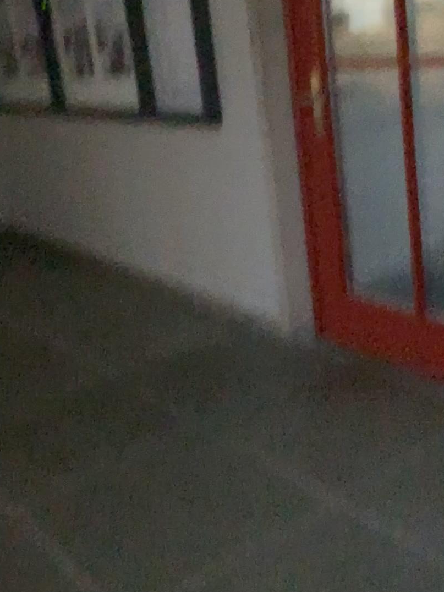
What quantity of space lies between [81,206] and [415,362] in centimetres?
242

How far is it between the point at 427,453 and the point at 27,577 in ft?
3.96

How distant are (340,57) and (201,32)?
655 mm

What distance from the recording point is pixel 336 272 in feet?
11.2

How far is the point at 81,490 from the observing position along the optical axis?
109 inches

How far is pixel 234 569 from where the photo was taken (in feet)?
7.56

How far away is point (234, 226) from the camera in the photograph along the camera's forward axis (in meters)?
3.75

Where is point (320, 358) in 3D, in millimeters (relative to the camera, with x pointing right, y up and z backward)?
(382, -241, -3478)

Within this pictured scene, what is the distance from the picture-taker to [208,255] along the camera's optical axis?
398cm

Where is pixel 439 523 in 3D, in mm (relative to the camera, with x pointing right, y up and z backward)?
(572, -594, -2392)

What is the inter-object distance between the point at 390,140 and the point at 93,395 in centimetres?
147

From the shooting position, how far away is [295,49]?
126 inches

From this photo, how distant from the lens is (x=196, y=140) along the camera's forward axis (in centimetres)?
381

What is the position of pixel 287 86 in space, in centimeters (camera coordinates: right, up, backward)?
(24, 78, -326)

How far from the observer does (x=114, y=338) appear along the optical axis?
158 inches

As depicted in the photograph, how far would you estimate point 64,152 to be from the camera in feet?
16.1
